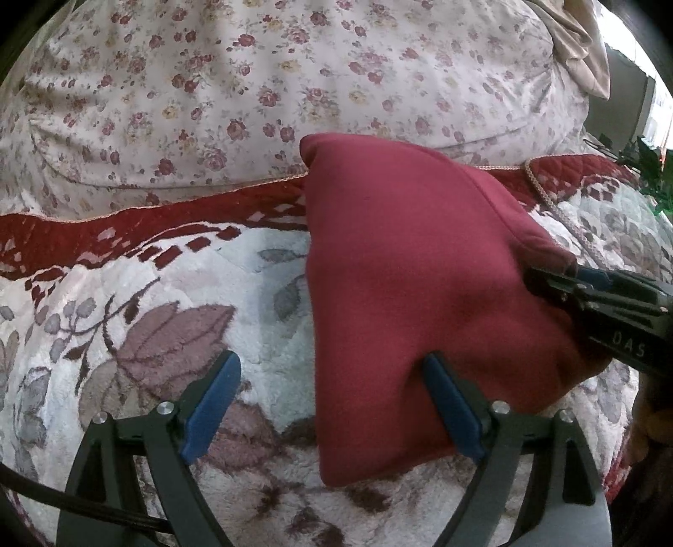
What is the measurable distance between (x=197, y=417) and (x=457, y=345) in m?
0.110

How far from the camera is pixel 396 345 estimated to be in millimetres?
104

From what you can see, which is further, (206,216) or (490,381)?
(206,216)

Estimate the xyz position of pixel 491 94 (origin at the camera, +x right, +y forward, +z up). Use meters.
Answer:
(0.297, 0.318, 0.351)

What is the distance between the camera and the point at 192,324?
0.506 feet

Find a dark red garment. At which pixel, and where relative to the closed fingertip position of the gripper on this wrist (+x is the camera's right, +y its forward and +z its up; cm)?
(412, 269), offset (3.8, -1.2, 4.1)

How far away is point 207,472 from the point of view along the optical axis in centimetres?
9.3

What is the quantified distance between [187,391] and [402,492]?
0.352ft

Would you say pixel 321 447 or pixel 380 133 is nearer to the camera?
pixel 321 447

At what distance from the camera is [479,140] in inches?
13.49

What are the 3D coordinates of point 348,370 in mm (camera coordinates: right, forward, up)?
(6, 98, -35)

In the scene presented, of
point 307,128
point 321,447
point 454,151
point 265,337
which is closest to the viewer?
point 321,447

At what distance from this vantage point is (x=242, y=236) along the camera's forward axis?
0.226 meters

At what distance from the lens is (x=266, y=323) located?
0.157 m

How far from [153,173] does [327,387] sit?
1.205 feet

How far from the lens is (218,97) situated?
25.6cm

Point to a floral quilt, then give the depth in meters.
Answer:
[252,84], 0.259 meters

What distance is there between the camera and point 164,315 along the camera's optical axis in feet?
0.520

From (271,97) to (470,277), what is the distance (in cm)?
32.3
